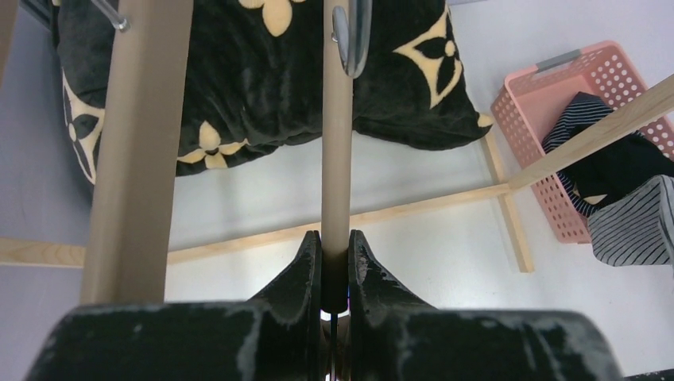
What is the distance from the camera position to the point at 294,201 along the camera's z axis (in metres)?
0.589

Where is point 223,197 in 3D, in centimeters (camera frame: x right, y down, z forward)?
(-20.5, 1.0, 59.2)

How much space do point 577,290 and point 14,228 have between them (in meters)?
0.803

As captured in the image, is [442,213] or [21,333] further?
[442,213]

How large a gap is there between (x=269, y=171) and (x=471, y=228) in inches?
14.11

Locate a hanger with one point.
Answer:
[336, 159]

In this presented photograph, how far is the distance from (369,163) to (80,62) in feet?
1.433

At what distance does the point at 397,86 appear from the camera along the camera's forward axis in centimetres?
48.0

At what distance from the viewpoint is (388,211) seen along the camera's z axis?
55.9 cm

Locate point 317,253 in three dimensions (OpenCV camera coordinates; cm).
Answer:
(-0.8, 2.0, 11.2)

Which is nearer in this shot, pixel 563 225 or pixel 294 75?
pixel 294 75

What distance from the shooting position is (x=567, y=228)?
1.733 feet

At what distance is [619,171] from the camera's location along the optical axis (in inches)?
19.67

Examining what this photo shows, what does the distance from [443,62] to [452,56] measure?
1.9 cm

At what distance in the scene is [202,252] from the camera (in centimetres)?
54.7

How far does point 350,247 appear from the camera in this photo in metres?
0.118

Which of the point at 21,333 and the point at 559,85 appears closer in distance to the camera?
the point at 21,333

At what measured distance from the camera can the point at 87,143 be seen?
46.5 cm
